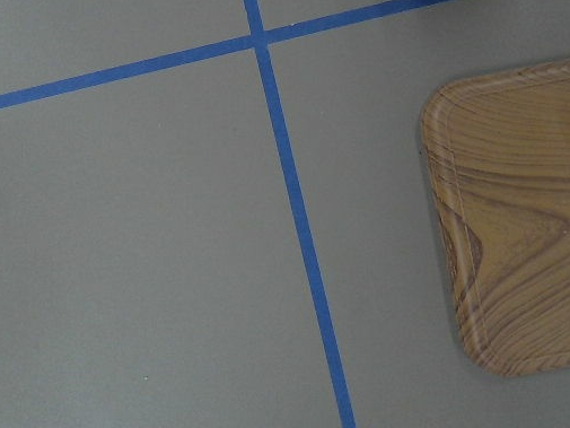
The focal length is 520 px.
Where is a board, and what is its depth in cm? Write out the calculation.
Location: (524, 214)
Edges: (514, 70), (514, 375)
Apparent size = 375 - 70 = 305 px
Physical size ~ 21.9 cm
Distance = focal length * physical size / apparent size = 520 * 21.9 / 305 = 37.3 cm
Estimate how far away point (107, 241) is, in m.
0.398
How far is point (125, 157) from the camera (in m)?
0.397
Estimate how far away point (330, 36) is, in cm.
39.1
